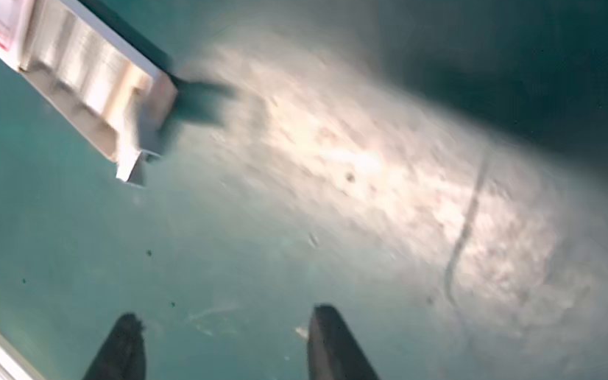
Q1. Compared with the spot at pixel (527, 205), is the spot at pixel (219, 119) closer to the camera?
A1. No.

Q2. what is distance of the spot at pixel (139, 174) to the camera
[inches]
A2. ~7.3 in.

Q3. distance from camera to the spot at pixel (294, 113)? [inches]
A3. ~6.1 in.

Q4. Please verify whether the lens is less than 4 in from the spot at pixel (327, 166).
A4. No.

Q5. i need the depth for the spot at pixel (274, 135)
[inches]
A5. ~6.3 in.

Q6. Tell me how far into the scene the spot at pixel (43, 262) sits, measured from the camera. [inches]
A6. ~9.3 in.

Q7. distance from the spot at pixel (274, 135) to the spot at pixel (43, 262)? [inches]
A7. ~5.8 in.

